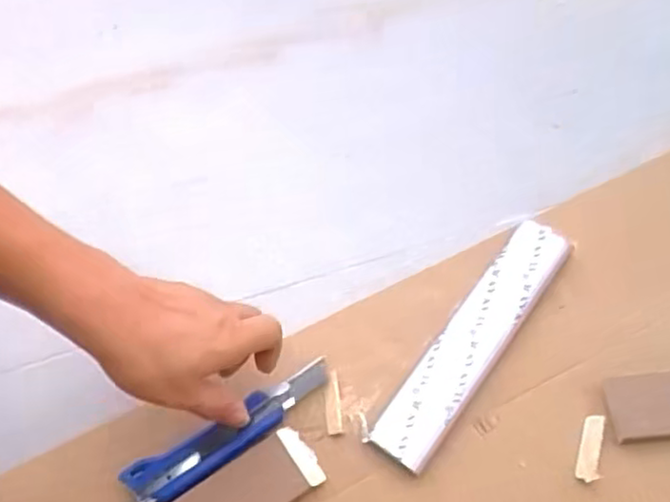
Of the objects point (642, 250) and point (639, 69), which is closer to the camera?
point (642, 250)

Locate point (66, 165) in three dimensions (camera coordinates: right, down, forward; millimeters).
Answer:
(-262, -83, 685)

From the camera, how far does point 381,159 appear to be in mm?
694

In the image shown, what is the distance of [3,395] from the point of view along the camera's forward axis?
591 mm

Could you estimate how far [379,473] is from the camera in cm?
55.3

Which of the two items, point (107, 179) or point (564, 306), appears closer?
point (564, 306)

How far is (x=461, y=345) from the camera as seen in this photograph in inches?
22.85

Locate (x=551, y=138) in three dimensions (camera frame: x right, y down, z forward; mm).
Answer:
(214, -111, 694)

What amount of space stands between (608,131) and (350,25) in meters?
0.299

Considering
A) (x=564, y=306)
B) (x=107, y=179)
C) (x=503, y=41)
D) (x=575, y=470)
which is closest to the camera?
(x=575, y=470)

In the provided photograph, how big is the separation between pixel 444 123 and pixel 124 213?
1.074 ft

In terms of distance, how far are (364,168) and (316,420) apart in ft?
0.839

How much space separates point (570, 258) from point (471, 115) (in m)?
0.181

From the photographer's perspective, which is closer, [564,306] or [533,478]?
[533,478]

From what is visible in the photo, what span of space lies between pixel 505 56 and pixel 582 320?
1.000 feet

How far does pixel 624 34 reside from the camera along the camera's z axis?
0.747m

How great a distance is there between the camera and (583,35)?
29.47 inches

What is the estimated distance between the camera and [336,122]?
2.351 ft

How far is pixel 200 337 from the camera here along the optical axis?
0.460 meters

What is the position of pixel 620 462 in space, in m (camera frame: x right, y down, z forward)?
(0.221, 0.164, 0.544)

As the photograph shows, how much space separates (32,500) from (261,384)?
194mm

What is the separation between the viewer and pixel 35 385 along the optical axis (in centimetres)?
59.5

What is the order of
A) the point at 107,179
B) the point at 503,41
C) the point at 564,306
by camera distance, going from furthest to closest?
the point at 503,41 → the point at 107,179 → the point at 564,306
